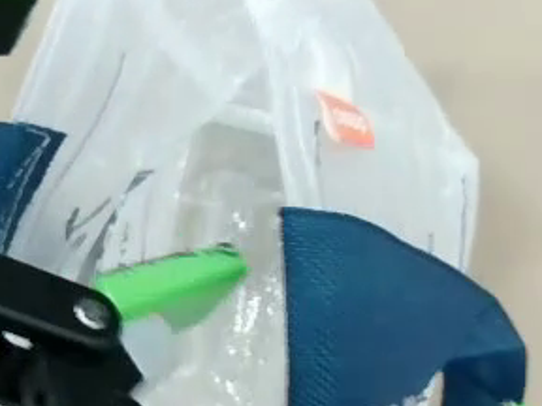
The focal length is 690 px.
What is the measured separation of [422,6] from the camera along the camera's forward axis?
16.52 inches

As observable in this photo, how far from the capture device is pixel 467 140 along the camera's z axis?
0.407 meters

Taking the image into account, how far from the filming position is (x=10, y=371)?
0.389 feet

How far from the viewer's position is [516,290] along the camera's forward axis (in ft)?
1.290

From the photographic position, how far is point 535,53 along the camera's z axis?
39.9cm

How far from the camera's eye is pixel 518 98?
15.75 inches

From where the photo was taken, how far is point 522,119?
0.399 m

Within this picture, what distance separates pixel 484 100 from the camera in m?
0.406
